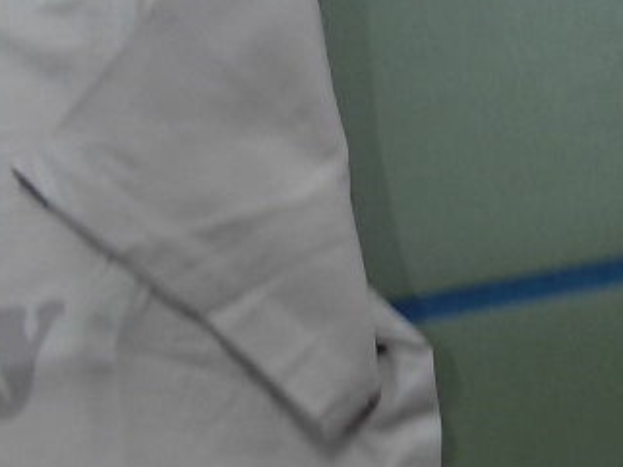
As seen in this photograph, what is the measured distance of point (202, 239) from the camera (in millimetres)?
316

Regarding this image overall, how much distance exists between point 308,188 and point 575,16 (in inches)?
4.23

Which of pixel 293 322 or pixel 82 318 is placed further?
pixel 82 318

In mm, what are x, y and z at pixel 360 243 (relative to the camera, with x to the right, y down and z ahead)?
(17, 3, 301)

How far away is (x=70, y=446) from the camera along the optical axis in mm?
314

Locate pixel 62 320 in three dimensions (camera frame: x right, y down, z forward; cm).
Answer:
(-8.8, 3.1, 32.7)

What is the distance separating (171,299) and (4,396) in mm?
70

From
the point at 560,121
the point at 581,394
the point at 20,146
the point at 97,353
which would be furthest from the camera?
the point at 20,146

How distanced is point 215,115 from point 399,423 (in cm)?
12.8

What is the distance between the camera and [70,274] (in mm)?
330

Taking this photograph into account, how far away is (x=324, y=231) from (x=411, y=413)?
0.223 ft

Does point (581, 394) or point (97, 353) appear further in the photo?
point (97, 353)

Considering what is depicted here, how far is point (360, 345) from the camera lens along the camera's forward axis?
0.956 feet

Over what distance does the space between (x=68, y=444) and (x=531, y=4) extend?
0.219 meters

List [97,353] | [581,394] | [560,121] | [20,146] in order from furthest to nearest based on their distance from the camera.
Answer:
[20,146]
[97,353]
[560,121]
[581,394]

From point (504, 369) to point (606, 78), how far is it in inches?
4.00

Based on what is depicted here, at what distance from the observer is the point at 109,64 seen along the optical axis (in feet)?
1.136

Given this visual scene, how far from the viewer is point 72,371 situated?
32.1 centimetres

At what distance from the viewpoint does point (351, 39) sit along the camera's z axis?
0.320 m

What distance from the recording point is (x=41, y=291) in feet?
1.089

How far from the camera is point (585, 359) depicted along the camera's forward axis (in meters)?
0.271

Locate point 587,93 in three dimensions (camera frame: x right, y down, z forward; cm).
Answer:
(9.1, -4.6, 29.1)
